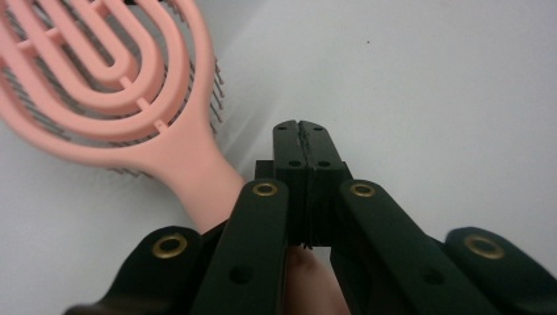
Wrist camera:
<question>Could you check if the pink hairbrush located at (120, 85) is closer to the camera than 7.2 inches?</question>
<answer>Yes.</answer>
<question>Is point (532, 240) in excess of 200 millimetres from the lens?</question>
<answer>No.</answer>
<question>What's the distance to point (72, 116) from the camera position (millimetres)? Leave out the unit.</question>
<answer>91</answer>
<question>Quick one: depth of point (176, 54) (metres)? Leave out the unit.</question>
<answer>0.098</answer>
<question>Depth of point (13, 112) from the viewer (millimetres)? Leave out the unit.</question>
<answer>88</answer>
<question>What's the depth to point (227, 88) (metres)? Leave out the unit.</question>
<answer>0.137</answer>
